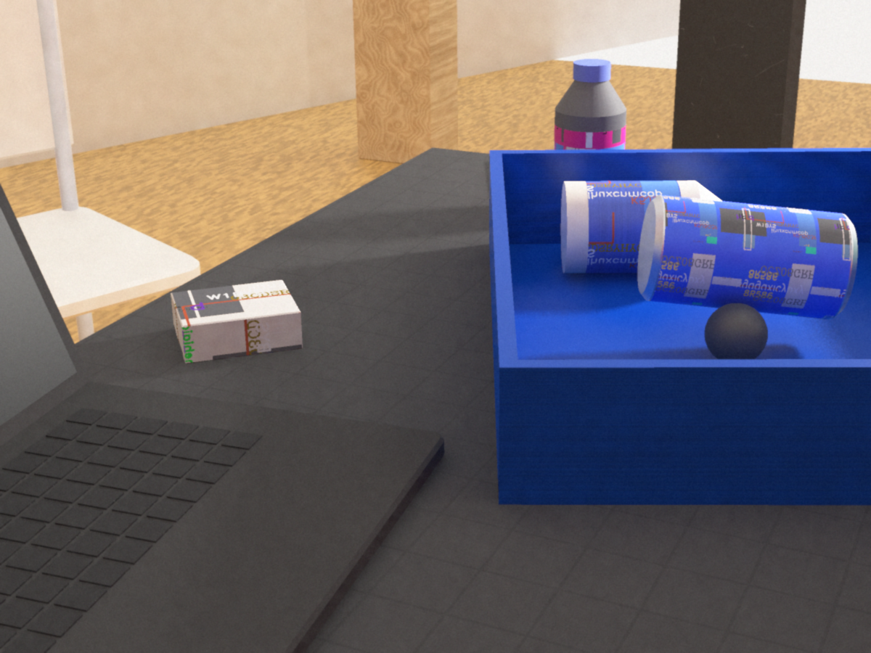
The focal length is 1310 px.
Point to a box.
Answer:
(236, 321)

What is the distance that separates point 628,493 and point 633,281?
309 mm

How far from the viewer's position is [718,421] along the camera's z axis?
0.63 meters

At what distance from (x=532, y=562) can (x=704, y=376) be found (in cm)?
12.0

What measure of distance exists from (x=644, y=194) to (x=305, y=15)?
4.10 m

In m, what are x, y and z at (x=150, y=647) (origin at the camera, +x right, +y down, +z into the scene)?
(-0.115, 0.130, 0.527)

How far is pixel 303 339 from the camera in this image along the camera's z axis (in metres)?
0.85

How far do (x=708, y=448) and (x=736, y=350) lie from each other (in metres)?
0.15

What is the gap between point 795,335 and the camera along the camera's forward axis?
83.7cm

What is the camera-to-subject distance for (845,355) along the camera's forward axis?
80.7 centimetres

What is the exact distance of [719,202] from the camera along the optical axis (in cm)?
80.2

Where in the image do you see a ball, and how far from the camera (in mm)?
[736,332], 775 mm

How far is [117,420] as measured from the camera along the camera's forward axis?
715 mm

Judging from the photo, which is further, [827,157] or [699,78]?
[699,78]

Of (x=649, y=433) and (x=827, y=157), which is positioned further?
(x=827, y=157)

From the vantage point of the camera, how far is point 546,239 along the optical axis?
1009 millimetres

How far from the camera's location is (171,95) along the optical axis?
14.942 ft

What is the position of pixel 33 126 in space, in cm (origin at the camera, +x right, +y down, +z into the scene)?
(-66.4, -33.0, 215.9)

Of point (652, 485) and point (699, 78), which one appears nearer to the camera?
point (652, 485)
